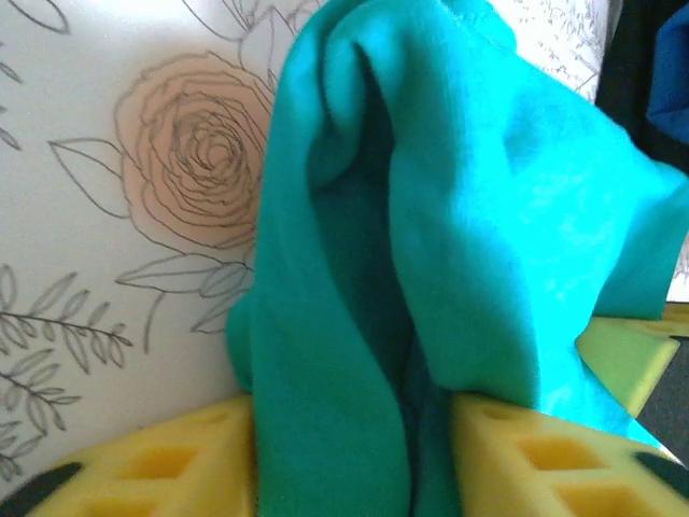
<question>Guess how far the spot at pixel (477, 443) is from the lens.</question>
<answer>approximately 7.6 centimeters</answer>
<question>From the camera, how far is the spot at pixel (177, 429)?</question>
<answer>approximately 7.5 centimeters</answer>
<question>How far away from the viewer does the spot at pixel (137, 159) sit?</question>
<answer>approximately 7.6 centimeters</answer>
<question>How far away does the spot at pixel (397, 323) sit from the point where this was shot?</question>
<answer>approximately 10.0 centimeters</answer>
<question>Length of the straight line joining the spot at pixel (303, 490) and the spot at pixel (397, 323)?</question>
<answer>approximately 4.2 centimeters</answer>
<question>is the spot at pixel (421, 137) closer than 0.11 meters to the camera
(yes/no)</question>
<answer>yes</answer>
